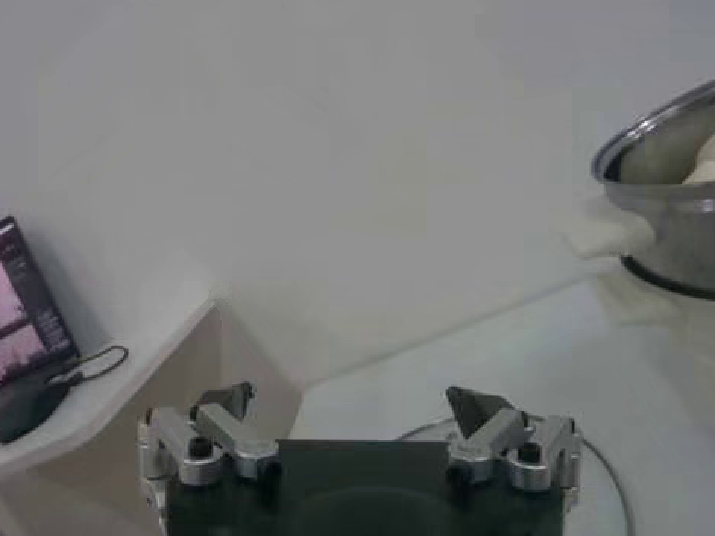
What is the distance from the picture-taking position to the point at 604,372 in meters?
0.519

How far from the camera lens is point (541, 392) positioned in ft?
1.757

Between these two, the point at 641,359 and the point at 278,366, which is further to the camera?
the point at 278,366

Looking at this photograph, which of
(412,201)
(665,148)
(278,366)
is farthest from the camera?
(278,366)

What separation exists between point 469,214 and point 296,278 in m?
0.270

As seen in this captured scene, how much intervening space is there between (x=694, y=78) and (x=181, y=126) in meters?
0.670

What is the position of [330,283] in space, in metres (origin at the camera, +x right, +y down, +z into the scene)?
(-0.042, 0.023, 0.758)

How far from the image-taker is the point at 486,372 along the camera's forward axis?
0.614m

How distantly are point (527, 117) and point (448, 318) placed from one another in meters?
0.292

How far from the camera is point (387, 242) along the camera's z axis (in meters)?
0.728

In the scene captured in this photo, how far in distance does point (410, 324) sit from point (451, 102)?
31.6 cm

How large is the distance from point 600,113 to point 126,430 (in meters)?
0.908

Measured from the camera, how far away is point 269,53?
0.683 m

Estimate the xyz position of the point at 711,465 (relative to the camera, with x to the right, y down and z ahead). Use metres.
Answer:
(0.260, 0.145, 0.378)

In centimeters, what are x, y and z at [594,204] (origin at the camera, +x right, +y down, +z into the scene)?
(17.7, -4.8, 38.6)

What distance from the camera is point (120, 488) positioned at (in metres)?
0.923

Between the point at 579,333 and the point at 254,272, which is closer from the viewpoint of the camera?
the point at 579,333

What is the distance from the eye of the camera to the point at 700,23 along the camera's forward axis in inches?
23.59

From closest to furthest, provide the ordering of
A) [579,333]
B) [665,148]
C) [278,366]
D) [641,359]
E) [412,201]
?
[665,148]
[641,359]
[579,333]
[412,201]
[278,366]

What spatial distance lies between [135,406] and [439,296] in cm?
56.9

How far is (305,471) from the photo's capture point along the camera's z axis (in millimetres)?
155

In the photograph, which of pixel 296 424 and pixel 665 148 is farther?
pixel 296 424

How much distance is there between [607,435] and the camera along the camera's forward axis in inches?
17.61
